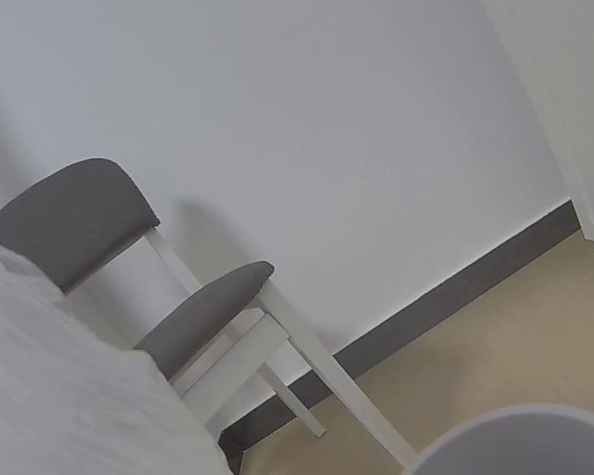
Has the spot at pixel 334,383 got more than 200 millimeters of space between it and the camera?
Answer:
yep
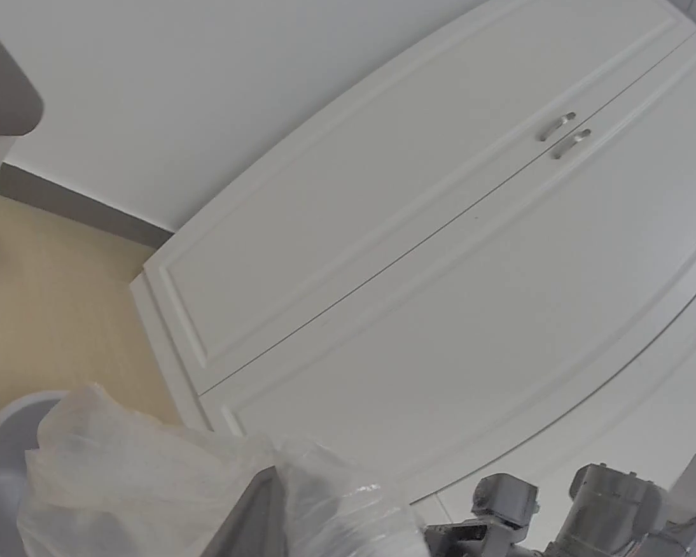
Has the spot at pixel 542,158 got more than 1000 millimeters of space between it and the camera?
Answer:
nope
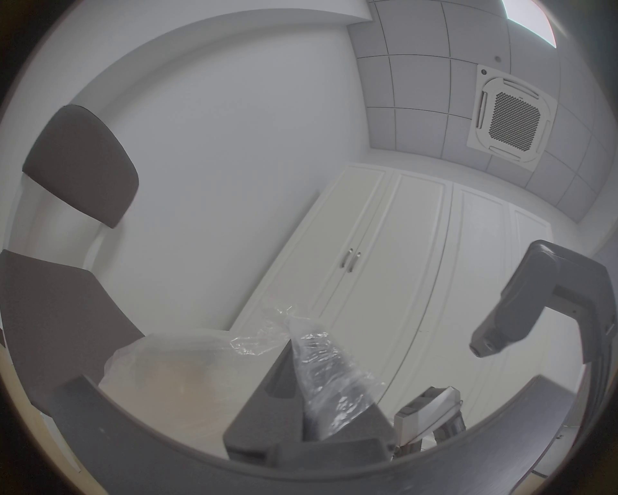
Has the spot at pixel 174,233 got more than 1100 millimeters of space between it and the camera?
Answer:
nope
